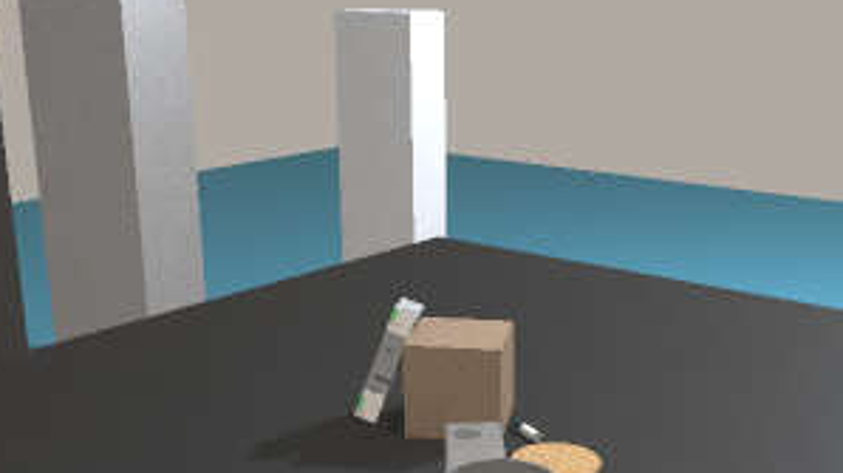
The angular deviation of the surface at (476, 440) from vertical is 87 degrees.
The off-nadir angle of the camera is 77 degrees.
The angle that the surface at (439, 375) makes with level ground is 90 degrees.
